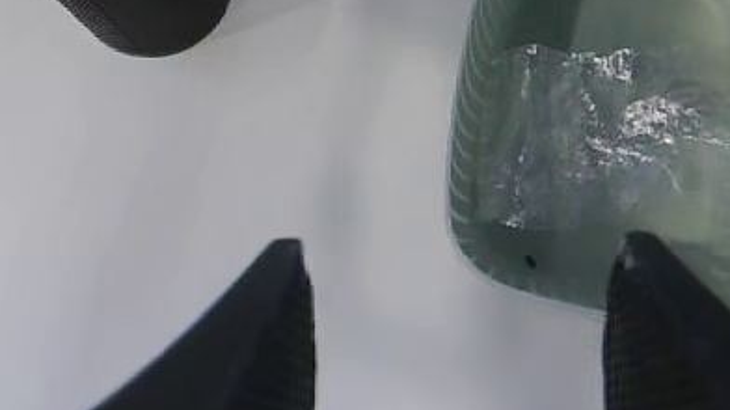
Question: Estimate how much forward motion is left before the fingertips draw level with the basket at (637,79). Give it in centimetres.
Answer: 30.0 centimetres.

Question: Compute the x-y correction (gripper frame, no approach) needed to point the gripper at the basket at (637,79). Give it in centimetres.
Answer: 9.3 centimetres to the right and 11.4 centimetres down.

